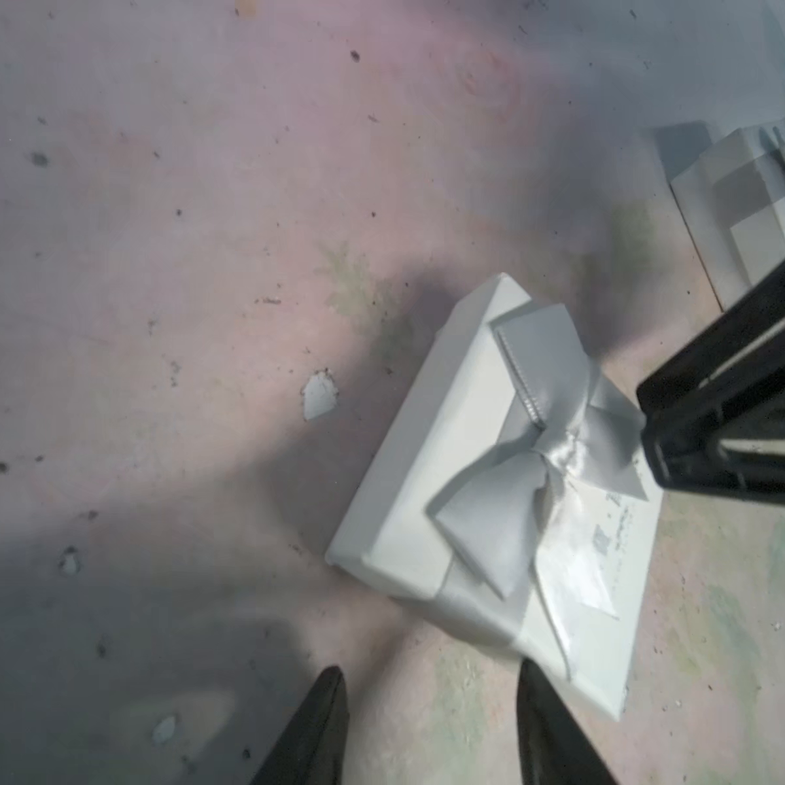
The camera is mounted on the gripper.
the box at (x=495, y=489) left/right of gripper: right
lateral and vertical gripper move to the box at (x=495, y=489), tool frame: right by 0.5 inches / up by 1.3 inches
